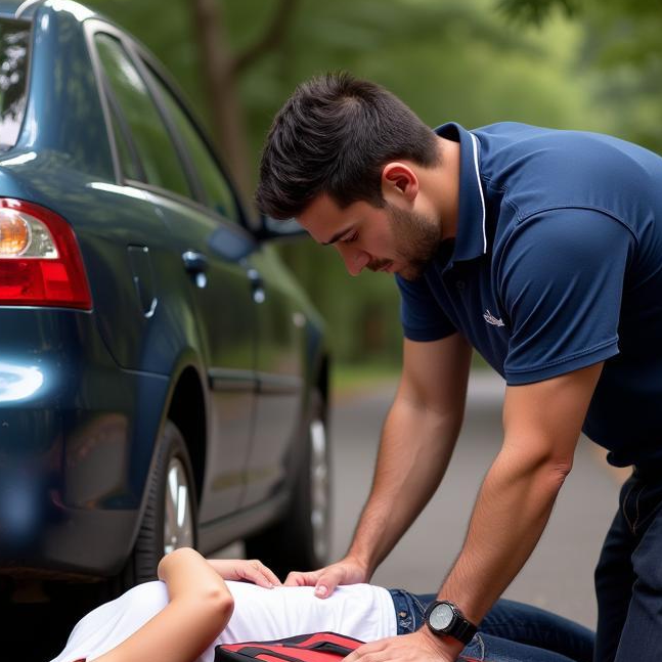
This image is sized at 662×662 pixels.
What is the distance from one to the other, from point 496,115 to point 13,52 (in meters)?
30.2

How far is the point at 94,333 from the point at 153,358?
374 mm

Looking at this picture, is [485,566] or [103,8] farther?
[103,8]

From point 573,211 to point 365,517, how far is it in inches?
42.3

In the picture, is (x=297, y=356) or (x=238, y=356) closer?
(x=238, y=356)

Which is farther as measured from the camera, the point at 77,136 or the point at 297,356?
the point at 297,356

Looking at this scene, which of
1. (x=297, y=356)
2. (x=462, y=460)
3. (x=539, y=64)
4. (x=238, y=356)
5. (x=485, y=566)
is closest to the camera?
(x=485, y=566)

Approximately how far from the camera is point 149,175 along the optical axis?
5148 mm

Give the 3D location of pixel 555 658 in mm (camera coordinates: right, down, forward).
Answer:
(523, 763, 3987)

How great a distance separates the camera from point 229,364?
538cm

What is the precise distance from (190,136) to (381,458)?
7.09 ft

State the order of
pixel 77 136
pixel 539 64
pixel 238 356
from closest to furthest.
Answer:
pixel 77 136 → pixel 238 356 → pixel 539 64

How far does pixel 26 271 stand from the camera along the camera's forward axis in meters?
3.99

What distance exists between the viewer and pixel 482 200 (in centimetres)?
372

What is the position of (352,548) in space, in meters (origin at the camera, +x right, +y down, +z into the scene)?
(0.05, 0.53, 4.15)

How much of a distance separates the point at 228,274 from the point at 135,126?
617 millimetres

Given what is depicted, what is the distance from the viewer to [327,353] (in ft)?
24.3

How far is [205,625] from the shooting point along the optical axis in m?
3.56

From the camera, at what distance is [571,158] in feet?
12.0

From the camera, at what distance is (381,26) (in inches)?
1106

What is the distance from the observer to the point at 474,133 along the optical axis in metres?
3.83

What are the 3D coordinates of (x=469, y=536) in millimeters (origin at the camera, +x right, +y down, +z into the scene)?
(284, 423, 3522)

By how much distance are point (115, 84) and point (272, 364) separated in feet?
4.58
